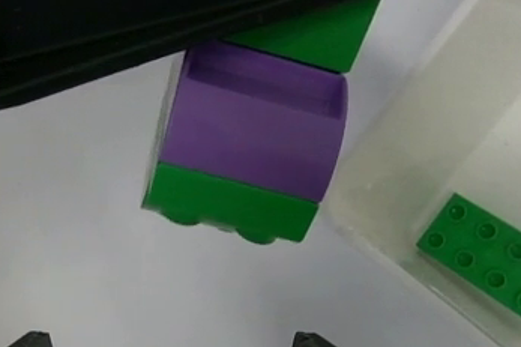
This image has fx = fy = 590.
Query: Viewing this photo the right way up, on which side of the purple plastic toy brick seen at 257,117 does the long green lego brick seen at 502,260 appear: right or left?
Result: right
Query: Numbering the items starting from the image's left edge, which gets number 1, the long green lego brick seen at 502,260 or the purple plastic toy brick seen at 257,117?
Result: the purple plastic toy brick
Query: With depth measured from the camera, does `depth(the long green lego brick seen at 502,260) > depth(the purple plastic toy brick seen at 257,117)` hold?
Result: yes
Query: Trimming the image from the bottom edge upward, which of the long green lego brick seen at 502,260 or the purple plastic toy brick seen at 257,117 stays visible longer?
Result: the purple plastic toy brick
